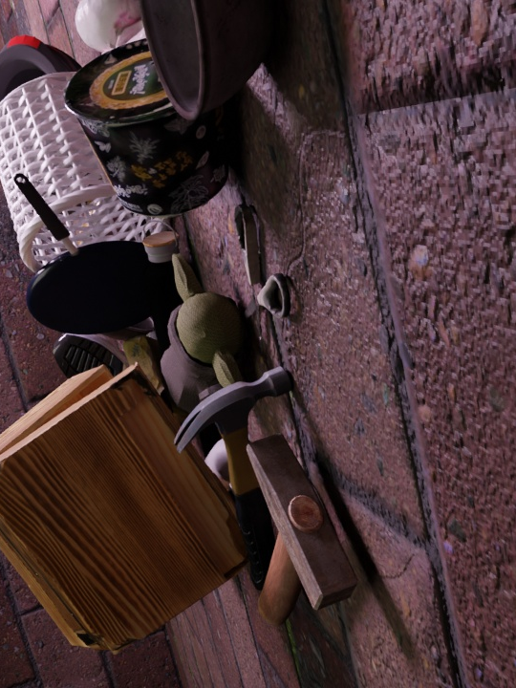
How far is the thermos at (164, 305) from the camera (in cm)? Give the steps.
Opposite edges: (157, 232), (168, 349)
Actual size across the view ≈ 14.4 cm
Size in pixels = sqrt((168 - 157)^2 + (349 - 232)^2) = 118 px
Focal length ≈ 880 px
Distance = focal length * actual size / size in pixels = 880 * 14.4 / 118 = 107.4 cm
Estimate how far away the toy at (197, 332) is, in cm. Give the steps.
Opposite edges: (190, 267), (181, 410)
Actual size across the view ≈ 15.2 cm
Size in pixels = sqrt((190 - 181)^2 + (410 - 267)^2) = 143 px
Distance = focal length * actual size / size in pixels = 880 * 15.2 / 143 = 93.5 cm
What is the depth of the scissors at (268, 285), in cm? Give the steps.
Opposite edges: (253, 207), (267, 313)
Actual size across the view ≈ 9.7 cm
Size in pixels = sqrt((267 - 253)^2 + (313 - 207)^2) = 107 px
Distance = focal length * actual size / size in pixels = 880 * 9.7 / 107 = 79.8 cm
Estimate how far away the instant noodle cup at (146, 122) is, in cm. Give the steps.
Opposite edges: (113, 49), (202, 206)
Actual size across the view ≈ 15.6 cm
Size in pixels = sqrt((202 - 113)^2 + (206 - 49)^2) = 180 px
Distance = focal length * actual size / size in pixels = 880 * 15.6 / 180 = 76.3 cm
